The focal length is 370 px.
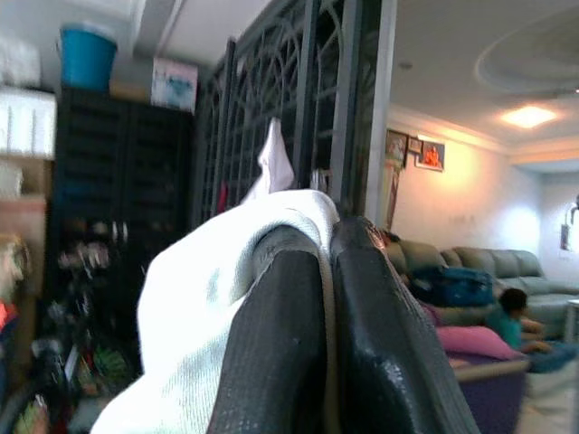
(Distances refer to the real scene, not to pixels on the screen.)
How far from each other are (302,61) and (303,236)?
4.111ft

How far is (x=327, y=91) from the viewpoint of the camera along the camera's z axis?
1194 millimetres

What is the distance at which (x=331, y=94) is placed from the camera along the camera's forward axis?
118.4 cm

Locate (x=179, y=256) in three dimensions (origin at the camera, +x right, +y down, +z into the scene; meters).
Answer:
(-0.041, 0.016, 0.136)

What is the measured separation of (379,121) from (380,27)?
1.059 ft

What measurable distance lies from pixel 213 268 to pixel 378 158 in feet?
3.58

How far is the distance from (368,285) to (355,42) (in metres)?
1.22

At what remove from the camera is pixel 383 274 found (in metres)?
0.07

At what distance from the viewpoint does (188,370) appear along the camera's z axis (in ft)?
0.28

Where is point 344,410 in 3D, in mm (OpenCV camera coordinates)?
(10, 34, 63)

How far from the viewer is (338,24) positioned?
1.17m

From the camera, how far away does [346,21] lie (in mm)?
1148

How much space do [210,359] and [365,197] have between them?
1.07 m

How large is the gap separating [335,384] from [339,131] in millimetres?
1114

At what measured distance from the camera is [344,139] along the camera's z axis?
3.644 feet

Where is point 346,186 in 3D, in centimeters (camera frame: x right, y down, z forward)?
(17.1, -7.7, 109.6)

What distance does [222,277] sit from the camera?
0.10m

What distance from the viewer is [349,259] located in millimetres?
74
